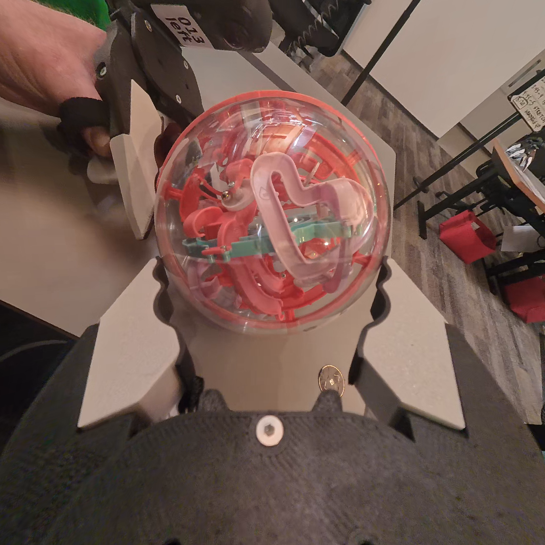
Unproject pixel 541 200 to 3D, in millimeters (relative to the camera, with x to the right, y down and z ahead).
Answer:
(1784, -478, 1519)

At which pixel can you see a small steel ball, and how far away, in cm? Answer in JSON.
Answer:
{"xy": [225, 194], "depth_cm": 11.6}

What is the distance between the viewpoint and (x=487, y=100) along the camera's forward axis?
13.206ft

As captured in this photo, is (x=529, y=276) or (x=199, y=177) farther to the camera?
(x=529, y=276)

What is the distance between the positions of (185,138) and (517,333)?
10.688 ft

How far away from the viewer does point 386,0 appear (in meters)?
2.989

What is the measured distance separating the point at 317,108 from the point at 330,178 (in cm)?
4.0

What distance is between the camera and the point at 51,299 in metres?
0.168

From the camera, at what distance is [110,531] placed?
0.122 feet

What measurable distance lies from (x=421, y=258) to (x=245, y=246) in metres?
2.254

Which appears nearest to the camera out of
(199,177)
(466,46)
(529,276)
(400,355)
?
(400,355)

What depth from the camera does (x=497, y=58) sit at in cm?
305.9

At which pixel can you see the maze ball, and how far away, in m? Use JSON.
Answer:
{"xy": [271, 212], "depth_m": 0.108}

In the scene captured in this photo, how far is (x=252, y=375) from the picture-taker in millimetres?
211

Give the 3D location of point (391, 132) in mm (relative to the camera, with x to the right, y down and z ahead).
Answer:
(1597, -1871, 3066)

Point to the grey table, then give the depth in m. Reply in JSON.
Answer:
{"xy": [259, 360], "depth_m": 0.220}

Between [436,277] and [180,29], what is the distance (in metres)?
2.295

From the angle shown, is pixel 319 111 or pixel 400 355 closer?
pixel 400 355

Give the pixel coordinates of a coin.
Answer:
[331, 383]

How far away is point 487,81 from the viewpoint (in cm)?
325.0

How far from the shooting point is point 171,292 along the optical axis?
20.9 centimetres
